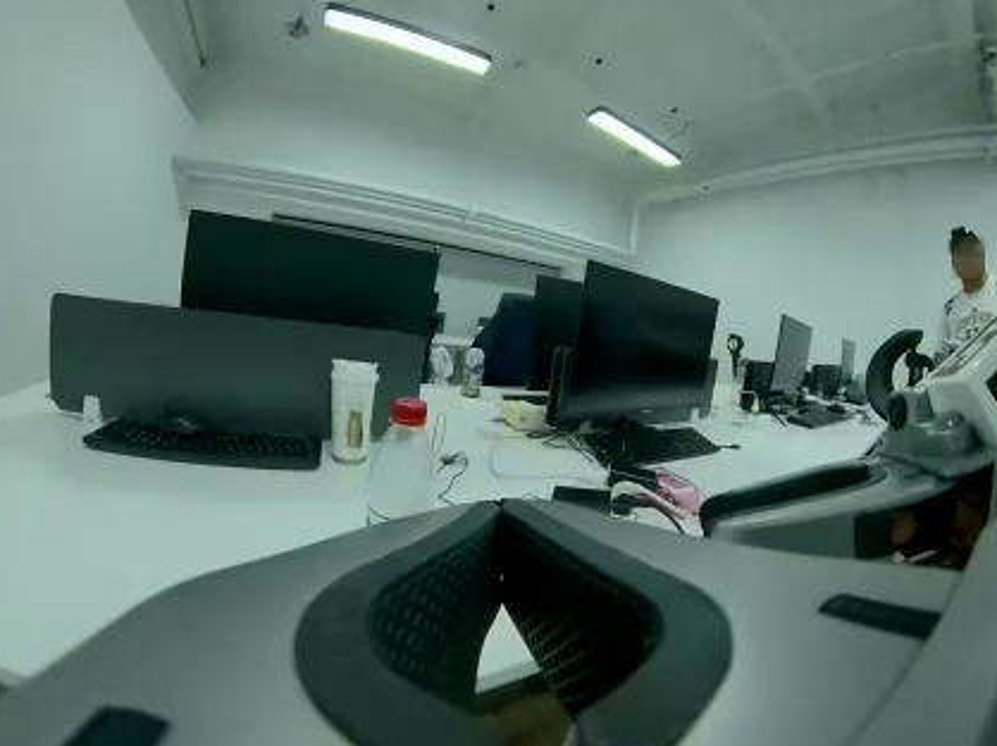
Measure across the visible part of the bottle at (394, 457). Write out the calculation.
Physical size ≈ 5.3 cm
Endpoints: (373, 457), (432, 457)
Size in the image = 432 − 373 = 59 px
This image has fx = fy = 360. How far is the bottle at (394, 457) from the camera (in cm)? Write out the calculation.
Depth = focal length × physical size ÷ size in the image = 360 × 5.3 ÷ 59 = 32.3 cm
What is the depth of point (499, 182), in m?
3.60
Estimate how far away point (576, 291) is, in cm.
113.5
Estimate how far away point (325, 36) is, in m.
2.36
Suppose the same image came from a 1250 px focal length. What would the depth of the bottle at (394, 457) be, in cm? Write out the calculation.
Depth = focal length × physical size ÷ size in the image = 1250 × 5.3 ÷ 59 = 112.3 cm
